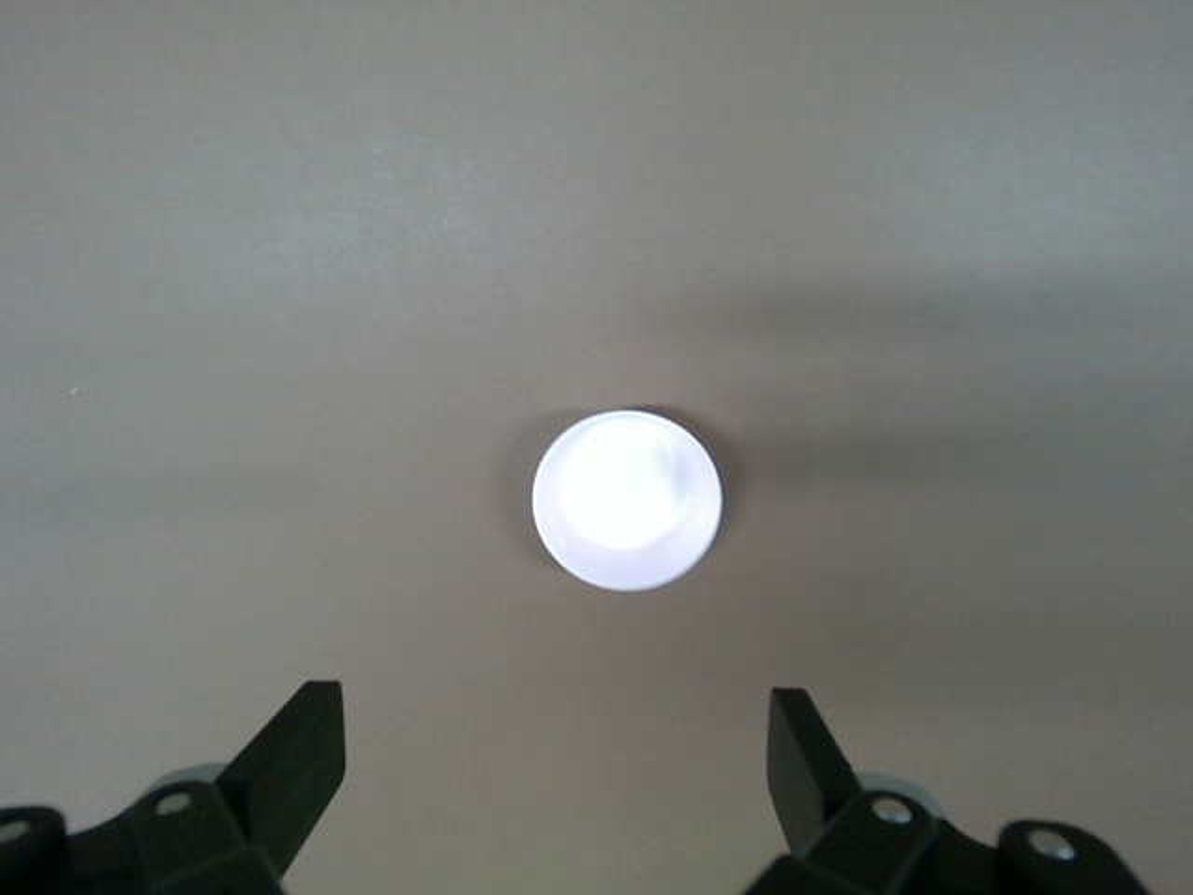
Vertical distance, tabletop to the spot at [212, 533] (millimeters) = 0
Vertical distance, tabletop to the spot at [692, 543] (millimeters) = 26
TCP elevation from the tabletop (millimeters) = 334
